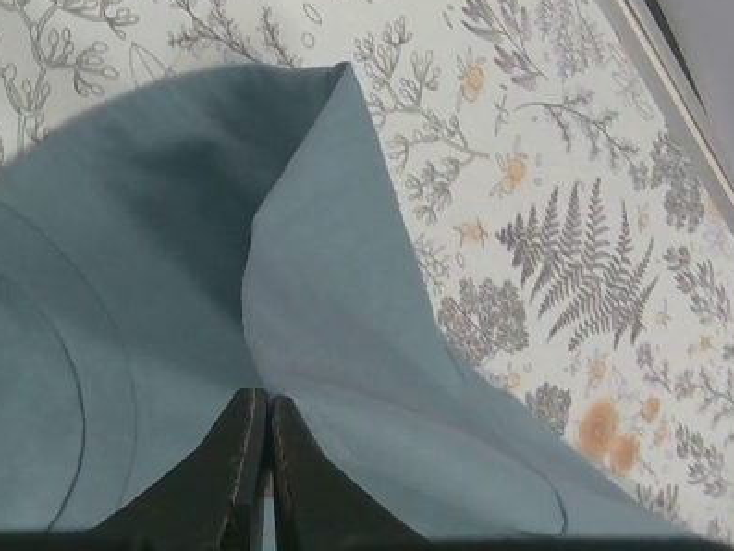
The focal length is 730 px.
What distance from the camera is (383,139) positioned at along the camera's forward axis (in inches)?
14.05

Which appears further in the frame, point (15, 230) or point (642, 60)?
point (642, 60)

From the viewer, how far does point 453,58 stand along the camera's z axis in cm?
37.7

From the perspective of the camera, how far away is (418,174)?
1.224ft

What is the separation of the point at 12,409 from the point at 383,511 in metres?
0.229

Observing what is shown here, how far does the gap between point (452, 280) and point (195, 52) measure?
0.181 meters

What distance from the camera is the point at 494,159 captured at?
15.89 inches

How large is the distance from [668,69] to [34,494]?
1.475 feet

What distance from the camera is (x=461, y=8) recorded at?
0.375 m

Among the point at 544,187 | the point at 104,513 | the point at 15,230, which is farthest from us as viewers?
the point at 544,187

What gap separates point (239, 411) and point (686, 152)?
1.514ft

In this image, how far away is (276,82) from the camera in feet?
1.030

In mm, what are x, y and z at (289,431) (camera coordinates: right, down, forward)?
(-12, 25, 114)

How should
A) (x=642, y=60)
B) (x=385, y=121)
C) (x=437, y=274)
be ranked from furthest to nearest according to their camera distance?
(x=642, y=60) → (x=437, y=274) → (x=385, y=121)

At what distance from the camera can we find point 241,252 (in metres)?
0.315

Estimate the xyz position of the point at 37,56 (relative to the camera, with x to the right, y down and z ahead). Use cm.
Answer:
(-12.0, -8.1, 25.6)

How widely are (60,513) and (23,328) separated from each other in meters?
0.080

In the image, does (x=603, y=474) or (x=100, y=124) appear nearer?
(x=100, y=124)

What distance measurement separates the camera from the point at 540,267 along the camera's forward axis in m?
0.438

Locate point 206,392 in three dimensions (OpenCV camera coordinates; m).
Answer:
(-0.071, 0.052, 0.314)

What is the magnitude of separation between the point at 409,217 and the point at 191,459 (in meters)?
0.283

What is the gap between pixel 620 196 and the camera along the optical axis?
0.473m

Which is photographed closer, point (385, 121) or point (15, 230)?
point (15, 230)
